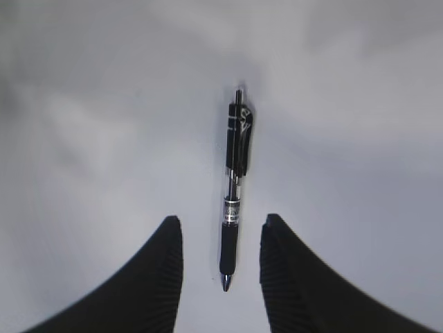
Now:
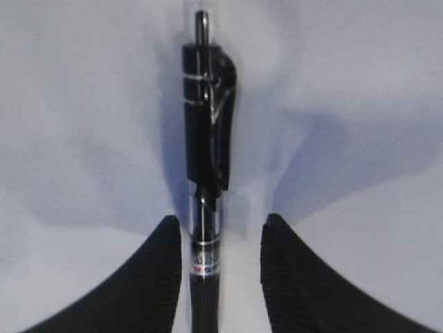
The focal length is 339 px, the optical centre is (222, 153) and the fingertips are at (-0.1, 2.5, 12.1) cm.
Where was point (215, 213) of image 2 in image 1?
[238, 186]
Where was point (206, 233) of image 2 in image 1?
[232, 196]
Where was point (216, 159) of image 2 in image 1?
[240, 158]
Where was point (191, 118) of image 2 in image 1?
[230, 136]
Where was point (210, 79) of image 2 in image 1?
[240, 118]
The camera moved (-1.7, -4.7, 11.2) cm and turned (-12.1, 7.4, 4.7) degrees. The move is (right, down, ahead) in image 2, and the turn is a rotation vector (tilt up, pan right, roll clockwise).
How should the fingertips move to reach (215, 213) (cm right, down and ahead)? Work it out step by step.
Match in image 1: (238, 186)
Lens distortion: small
Corrected for the turn = (238, 186) rotated by (12.1, -7.4, -4.7) degrees = (194, 114)
Parallax in y = 114 − 213 = -99 px
Pixels from centre = 114 − 153 = -39 px
Depth = (focal length × move down − pixels from centre × move ahead) ÷ parallax = (339 × (-4.7) − (-39) × 11.2) ÷ (-99) = (-1593.3 − (-436.8)) ÷ (-99) = -1156.5 ÷ (-99) = 11.7 cm
Right of the camera = (x − centre x) × depth ÷ focal length = (215 − 222) × 11.7 ÷ 339 = -0.2 cm
Down from the camera = (y − centre y) × depth ÷ focal length = (213 − 153) × 11.7 ÷ 339 = 2.1 cm
From the fingertips = (right, down, depth) − fingertips = (-0.2, 2.1, 11.7) − (-0.1, 2.5, 12.1) = (-0.1, -0.4, -0.4) cm
Would the fingertips close on that exact spot? yes
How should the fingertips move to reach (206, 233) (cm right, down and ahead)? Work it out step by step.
Match in image 1: (232, 196)
Lens distortion: small
Corrected for the turn = (232, 196) rotated by (12.1, -7.4, -4.7) degrees = (189, 125)
Parallax in y = 125 − 233 = -108 px
Pixels from centre = 125 − 153 = -28 px
Depth = (focal length × move down − pixels from centre × move ahead) ÷ parallax = (339 × (-4.7) − (-28) × 11.2) ÷ (-108) = (-1593.3 − (-313.6)) ÷ (-108) = -1279.7 ÷ (-108) = 11.8 cm
Right of the camera = (x − centre x) × depth ÷ focal length = (206 − 222) × 11.8 ÷ 339 = -0.6 cm
Down from the camera = (y − centre y) × depth ÷ focal length = (233 − 153) × 11.8 ÷ 339 = 2.8 cm
From the fingertips = (right, down, depth) − fingertips = (-0.6, 2.8, 11.8) − (-0.1, 2.5, 12.1) = (-0.5, 0.3, -0.3) cm
Would the fingertips close on that exact spot? yes
